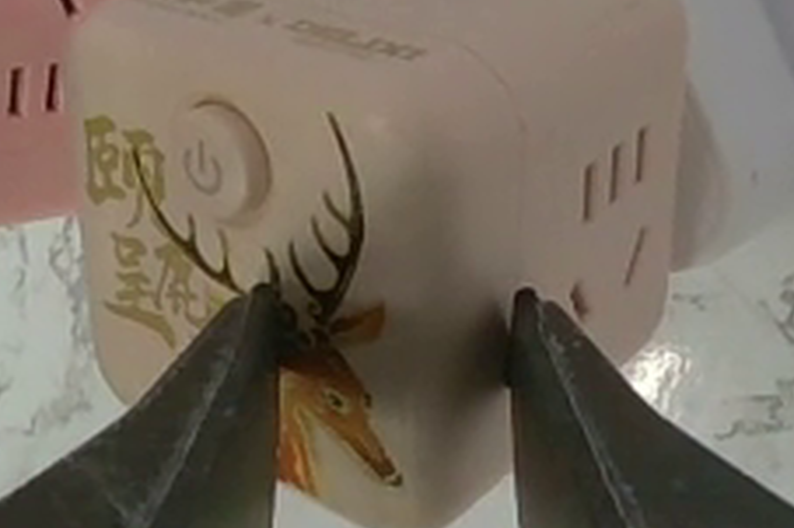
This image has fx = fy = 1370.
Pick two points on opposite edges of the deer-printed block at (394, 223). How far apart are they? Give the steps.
Physical span ≈ 7.2 cm
Edge pixels: (82, 223), (669, 223)
Span in pixels = 669 - 82 = 587 px
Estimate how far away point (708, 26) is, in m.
0.190
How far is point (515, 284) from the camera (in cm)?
14.7
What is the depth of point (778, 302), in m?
0.215
